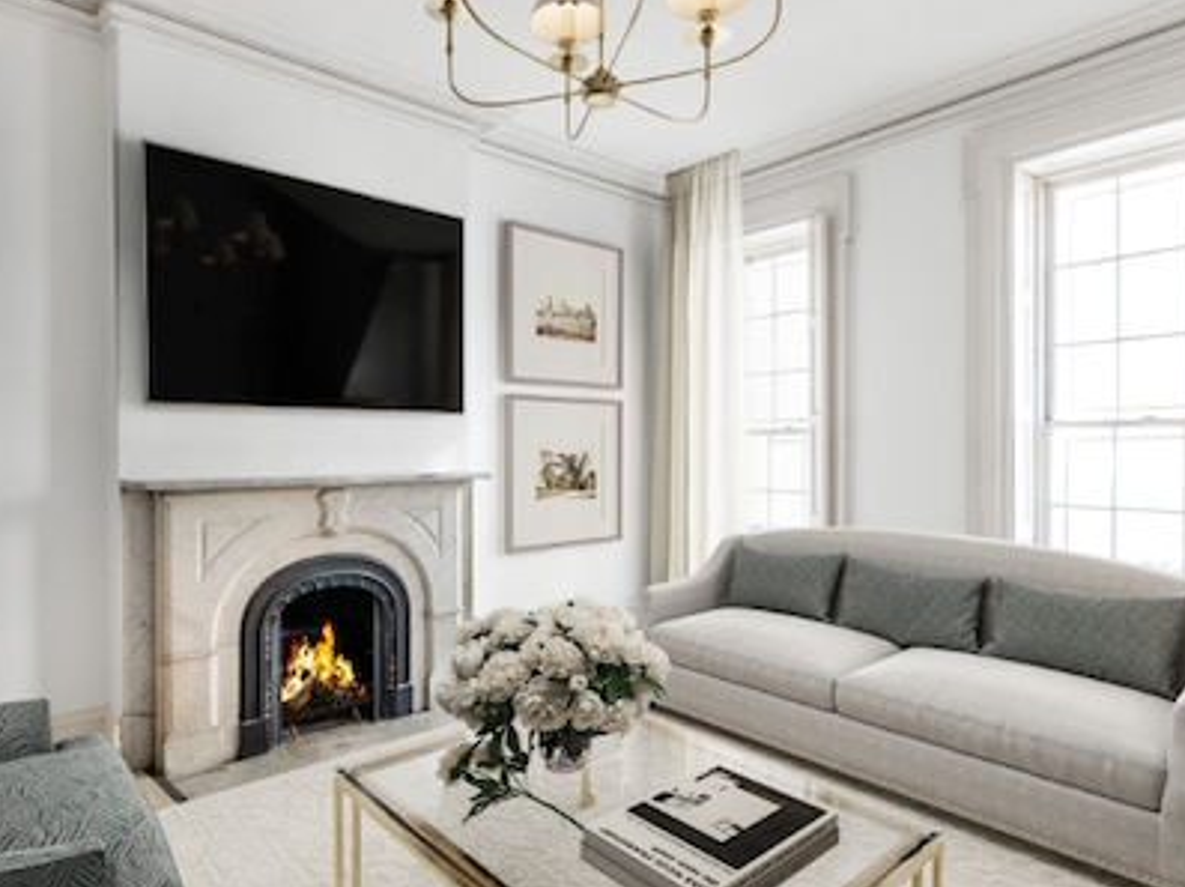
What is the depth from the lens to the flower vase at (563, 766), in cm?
197.5
